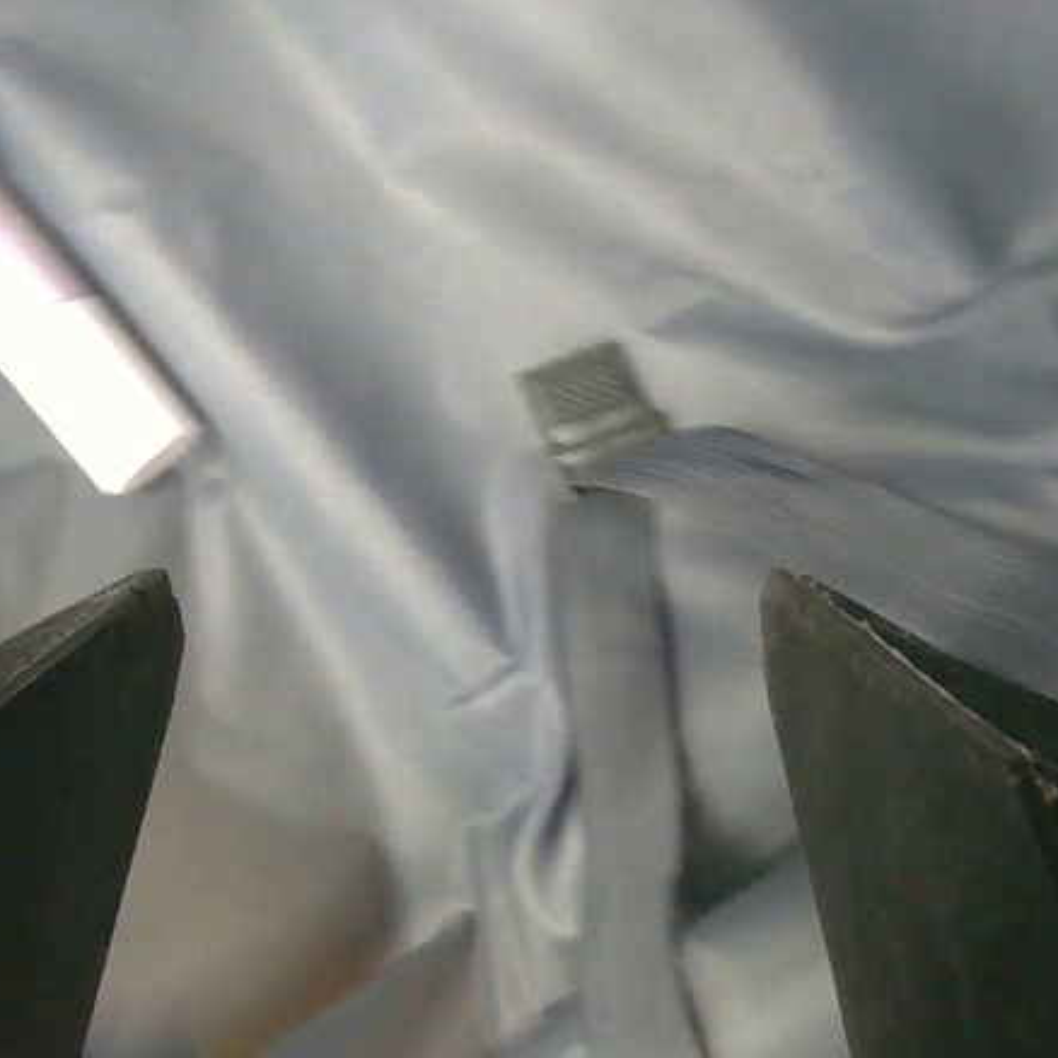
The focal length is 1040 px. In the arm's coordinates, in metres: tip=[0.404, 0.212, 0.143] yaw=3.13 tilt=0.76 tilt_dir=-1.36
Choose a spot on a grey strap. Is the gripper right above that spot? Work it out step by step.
Grey strap: at (619, 723)
Going straight down, the gripper lands at: (538, 486)
Offset right in the picture ≈ 0.021 m
Offset up in the picture ≈ -0.050 m
Picture right, in the arm's axes = (cos(yaw), sin(yaw)) = (cos(3.13), sin(3.13)) = (-1.000, 0.012)
Picture up, in the arm's axes = (-sin(yaw), cos(yaw)) = (-0.012, -1.000)
Move = offset right × picture right + offset up × picture up = 0.021 × (-1.000, 0.012) + (-0.050) × (-0.012, -1.000) = (-0.020, 0.050) m
Goal = tip + move = (0.404, 0.212) + (-0.020, 0.050) = (0.384, 0.262) m
Length of the move = √((-0.020)² + 0.050²) = 0.054 m
Lined up (within 0.02 m)? 0.054 ≥ 0.02, so no
